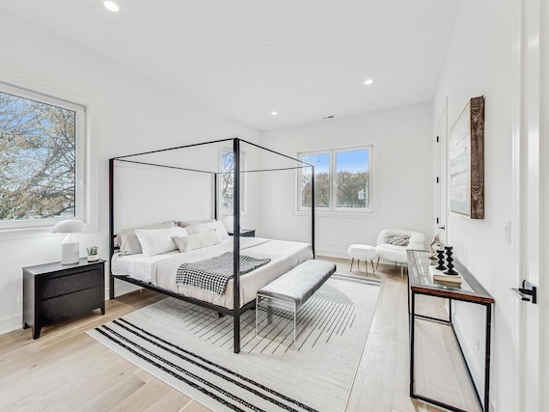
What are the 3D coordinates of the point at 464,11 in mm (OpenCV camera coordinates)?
(1663, -1707, 2194)

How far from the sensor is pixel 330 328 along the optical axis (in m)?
2.53

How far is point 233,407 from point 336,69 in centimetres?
381

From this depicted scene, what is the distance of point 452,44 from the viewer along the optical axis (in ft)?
9.08

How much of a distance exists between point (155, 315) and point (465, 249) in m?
3.15

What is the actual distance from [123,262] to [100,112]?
191cm

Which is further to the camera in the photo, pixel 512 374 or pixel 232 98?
pixel 232 98

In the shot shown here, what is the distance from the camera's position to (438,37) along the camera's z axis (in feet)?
9.04

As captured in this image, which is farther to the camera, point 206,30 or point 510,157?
point 206,30

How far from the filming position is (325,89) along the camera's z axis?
13.2 ft

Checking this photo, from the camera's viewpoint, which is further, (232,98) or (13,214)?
(232,98)

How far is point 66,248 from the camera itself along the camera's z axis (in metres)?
2.58

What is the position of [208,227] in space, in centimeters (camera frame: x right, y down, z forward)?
(-110, 35, 412)

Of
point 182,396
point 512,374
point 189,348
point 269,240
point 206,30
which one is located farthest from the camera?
point 269,240

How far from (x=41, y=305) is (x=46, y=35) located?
9.16ft

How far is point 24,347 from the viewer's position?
2137mm

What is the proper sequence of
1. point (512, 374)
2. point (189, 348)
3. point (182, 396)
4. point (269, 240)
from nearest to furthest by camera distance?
point (512, 374) < point (182, 396) < point (189, 348) < point (269, 240)

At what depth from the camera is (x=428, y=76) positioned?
11.9 ft

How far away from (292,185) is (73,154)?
13.8 feet

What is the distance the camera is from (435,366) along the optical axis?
1.95 metres

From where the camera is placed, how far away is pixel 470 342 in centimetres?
195

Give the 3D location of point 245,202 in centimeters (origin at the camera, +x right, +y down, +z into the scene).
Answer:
(-69, -9, 589)

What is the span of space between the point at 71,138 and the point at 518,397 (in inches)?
169
